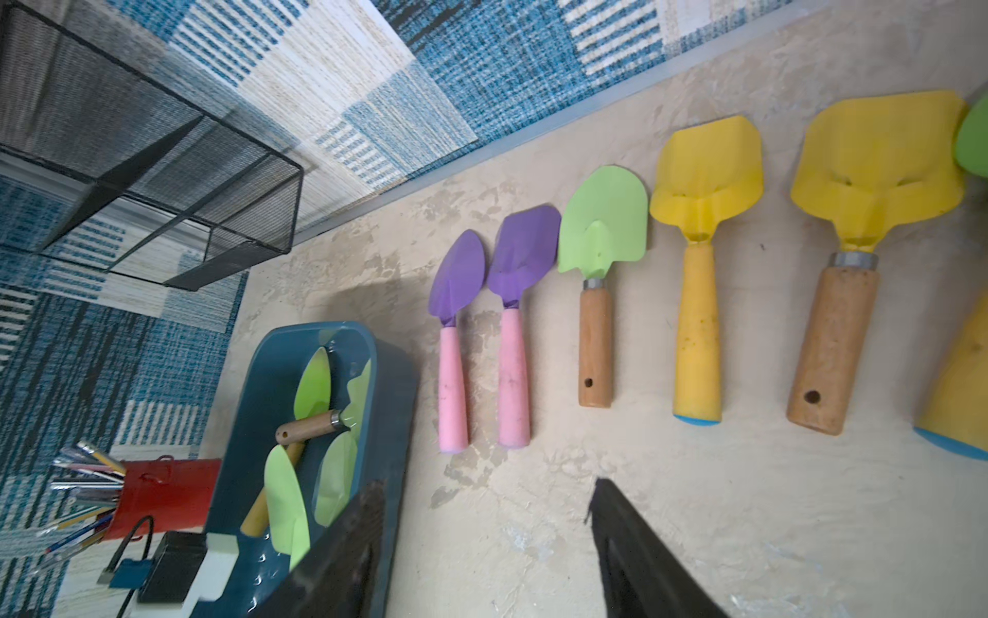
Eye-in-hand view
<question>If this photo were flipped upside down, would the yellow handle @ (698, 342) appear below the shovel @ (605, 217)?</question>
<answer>No.</answer>
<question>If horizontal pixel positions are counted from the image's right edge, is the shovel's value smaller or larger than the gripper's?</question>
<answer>Smaller.</answer>
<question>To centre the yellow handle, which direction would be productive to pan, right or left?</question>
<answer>Right.</answer>
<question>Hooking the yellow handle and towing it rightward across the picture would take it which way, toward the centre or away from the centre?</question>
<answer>Away from the centre.</answer>
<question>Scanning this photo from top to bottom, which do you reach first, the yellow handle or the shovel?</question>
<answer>The shovel.</answer>
